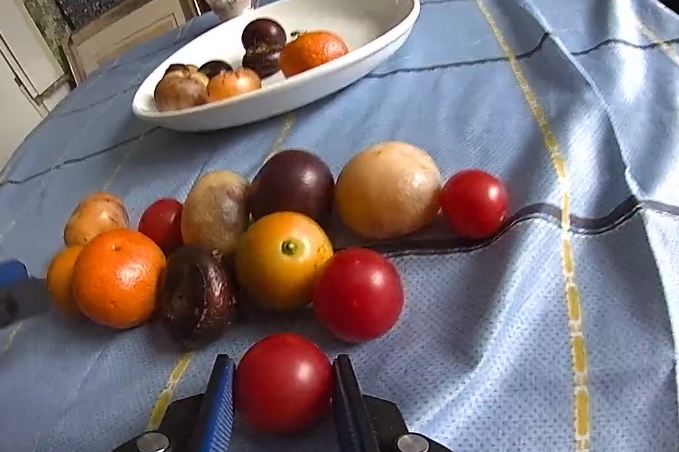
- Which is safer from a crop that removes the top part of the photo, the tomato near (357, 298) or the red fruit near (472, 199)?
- The tomato
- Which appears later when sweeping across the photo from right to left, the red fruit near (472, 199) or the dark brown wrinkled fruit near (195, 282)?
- The dark brown wrinkled fruit
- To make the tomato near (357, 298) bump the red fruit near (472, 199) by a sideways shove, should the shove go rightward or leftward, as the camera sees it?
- Rightward
